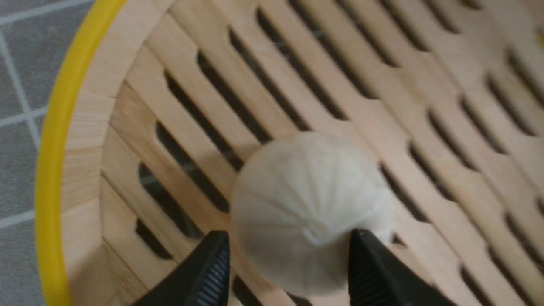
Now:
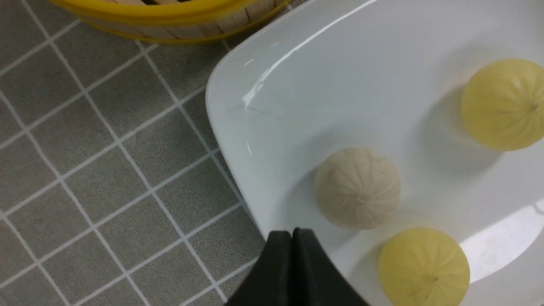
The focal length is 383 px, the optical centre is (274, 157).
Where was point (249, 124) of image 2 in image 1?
out of view
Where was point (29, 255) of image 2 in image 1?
out of view
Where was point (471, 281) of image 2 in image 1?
out of view
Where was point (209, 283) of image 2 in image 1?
out of view
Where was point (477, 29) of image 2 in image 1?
out of view
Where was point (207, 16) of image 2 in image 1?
out of view
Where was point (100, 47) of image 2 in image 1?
out of view
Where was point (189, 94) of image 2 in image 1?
out of view
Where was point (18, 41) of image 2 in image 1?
out of view
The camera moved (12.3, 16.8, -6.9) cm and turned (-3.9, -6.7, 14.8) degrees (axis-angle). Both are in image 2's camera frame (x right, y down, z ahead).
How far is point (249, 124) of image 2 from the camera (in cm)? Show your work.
Match in image 1: out of view, so can't triangulate
Estimated depth: about 24.9 cm
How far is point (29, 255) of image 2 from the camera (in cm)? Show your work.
Match in image 1: out of view, so can't triangulate
Estimated depth: about 27.0 cm
